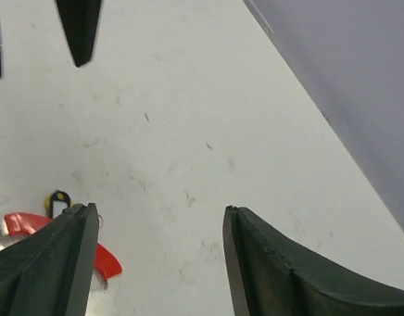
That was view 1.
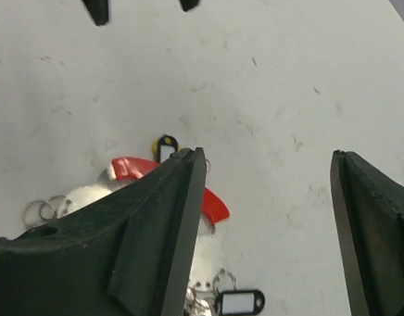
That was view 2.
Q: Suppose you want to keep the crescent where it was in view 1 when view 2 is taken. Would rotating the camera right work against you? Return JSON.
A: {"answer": "no"}
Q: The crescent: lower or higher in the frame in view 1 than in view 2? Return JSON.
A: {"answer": "lower"}
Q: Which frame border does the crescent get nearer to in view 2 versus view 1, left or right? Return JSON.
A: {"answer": "right"}
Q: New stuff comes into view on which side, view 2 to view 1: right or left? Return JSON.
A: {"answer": "right"}
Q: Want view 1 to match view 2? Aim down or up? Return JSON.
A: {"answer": "down"}
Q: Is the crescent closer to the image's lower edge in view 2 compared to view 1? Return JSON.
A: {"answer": "no"}
